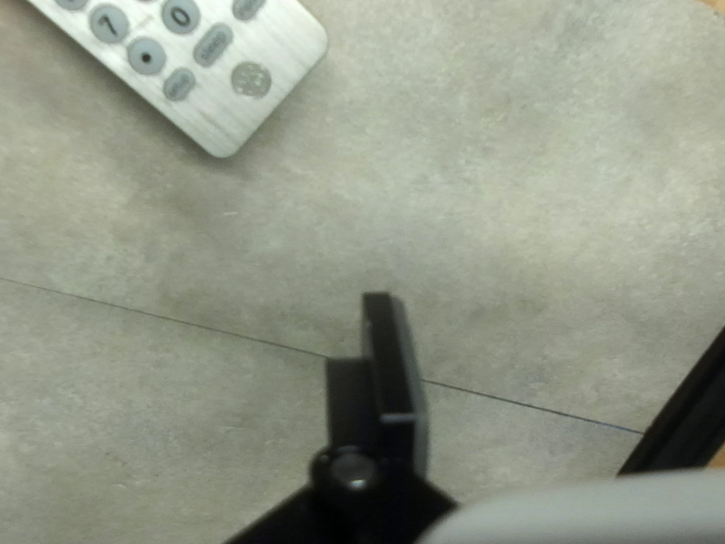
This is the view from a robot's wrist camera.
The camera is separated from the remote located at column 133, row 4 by 0.205 m.
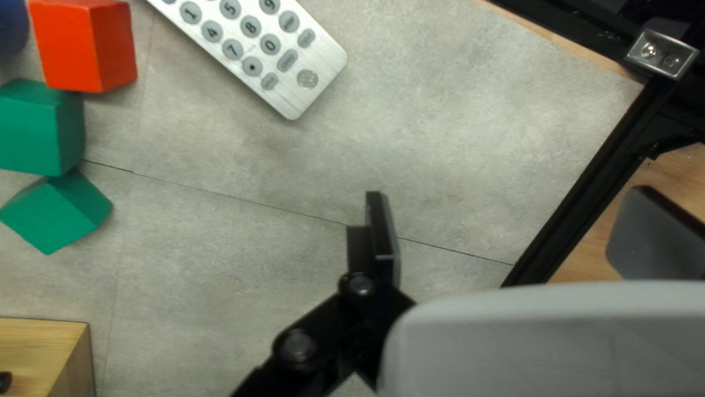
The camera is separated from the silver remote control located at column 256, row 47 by 0.206 m.
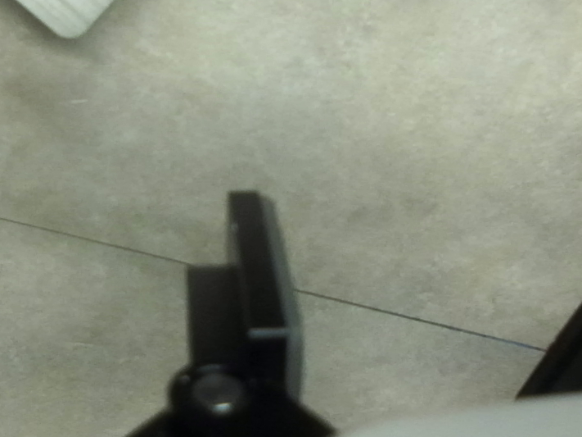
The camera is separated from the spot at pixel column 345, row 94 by 0.272 m.
